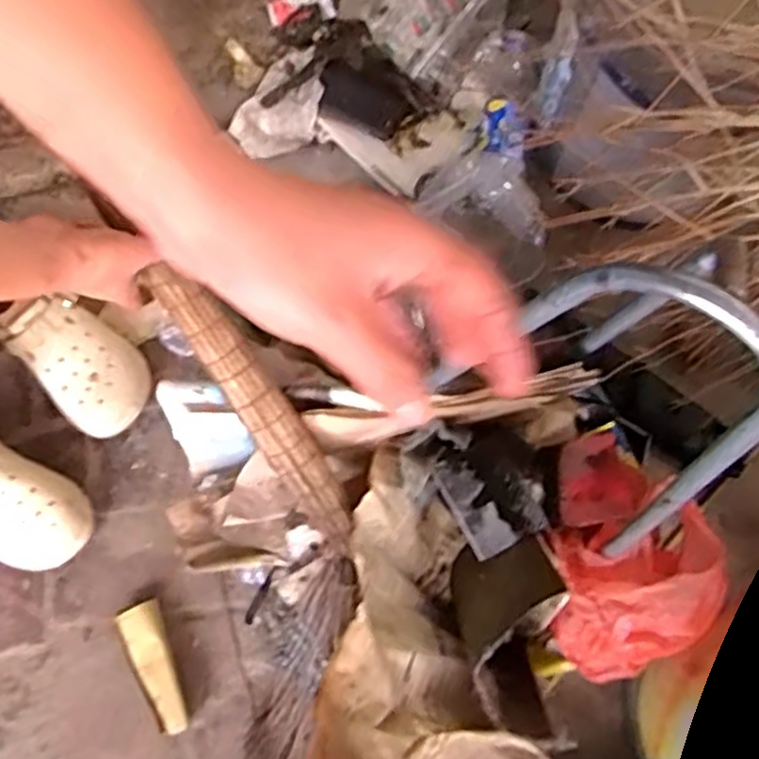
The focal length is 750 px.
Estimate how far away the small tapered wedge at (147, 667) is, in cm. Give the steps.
Endpoints: (135, 605), (178, 734)
Real size: about 14.6 cm
Size in the image = sqrt((178 - 135)^2 + (734 - 605)^2) = 136 px
Depth = focal length * real size / size in the image = 750 * 14.6 / 136 = 80.5 cm
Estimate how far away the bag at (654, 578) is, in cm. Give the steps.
Endpoints: (607, 432), (607, 682)
Real size: about 21.6 cm
Size in the image = 682 - 432 = 250 px
Depth = focal length * real size / size in the image = 750 * 21.6 / 250 = 64.8 cm
